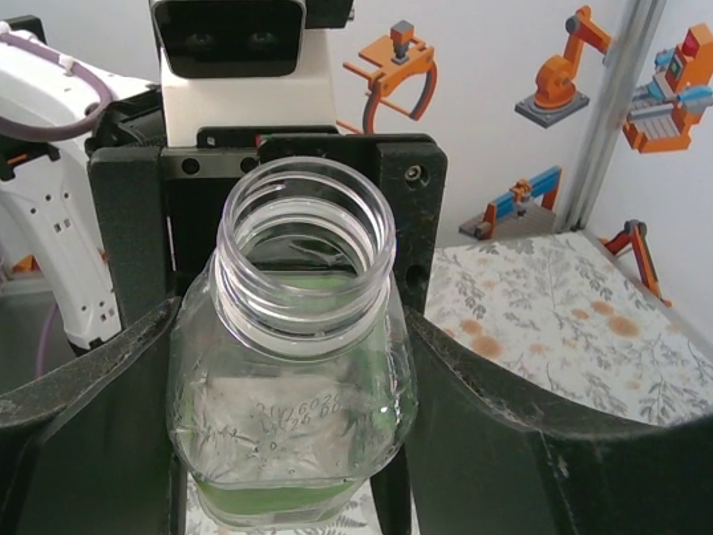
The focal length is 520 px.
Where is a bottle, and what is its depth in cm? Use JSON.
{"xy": [291, 396], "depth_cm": 11.6}
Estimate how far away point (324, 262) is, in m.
0.146
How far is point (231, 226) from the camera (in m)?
0.121
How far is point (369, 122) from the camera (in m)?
0.819
